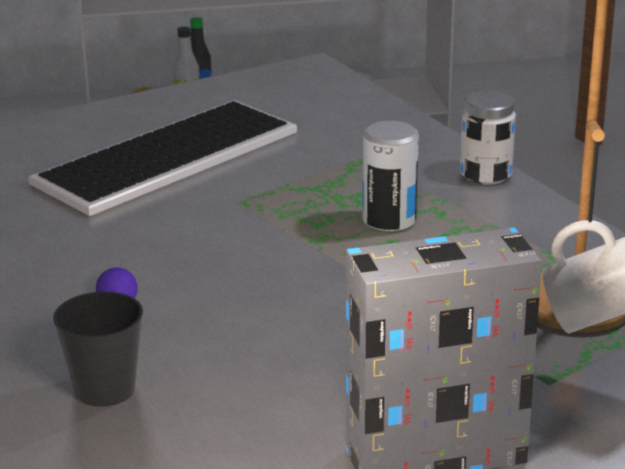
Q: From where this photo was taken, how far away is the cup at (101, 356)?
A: 1.38 m.
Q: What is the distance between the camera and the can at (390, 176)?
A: I'd estimate 1.69 m.
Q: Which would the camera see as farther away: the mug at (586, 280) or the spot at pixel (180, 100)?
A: The spot at pixel (180, 100) sits farther back.
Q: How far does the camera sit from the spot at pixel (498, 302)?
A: Around 1.24 m.
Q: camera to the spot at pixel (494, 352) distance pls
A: I'd estimate 1.26 m.
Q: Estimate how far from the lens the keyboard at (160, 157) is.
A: It's roughly 1.90 m from the lens.
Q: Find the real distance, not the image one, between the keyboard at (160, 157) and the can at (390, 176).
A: I'd say 0.36 m.
